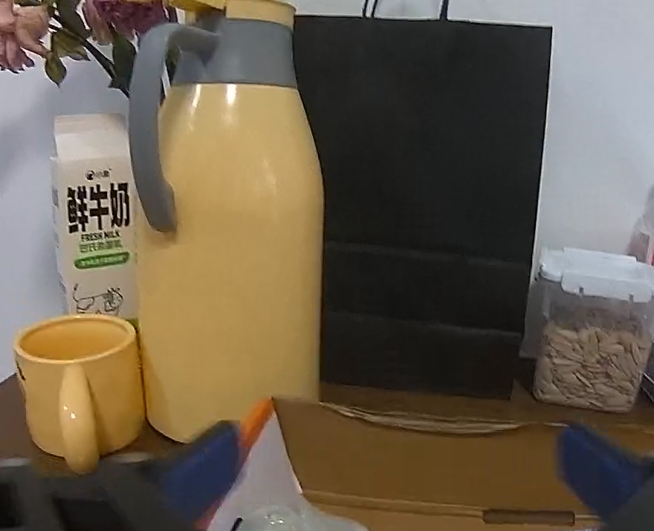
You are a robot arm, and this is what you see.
* **d(the spot at pixel column 472, row 467, the spot at pixel column 423, row 243) (inches):** 8.4
* **depth reading for the spot at pixel column 585, row 46 (inches):** 19.4
* **nearer the camera, the spot at pixel column 549, row 283 or the spot at pixel column 472, row 467:** spot at pixel column 472, row 467
* **the spot at pixel column 499, row 65 depth estimate (inches):** 16.3
* **camera range to the spot at pixel column 489, row 160 (inches):** 17.1
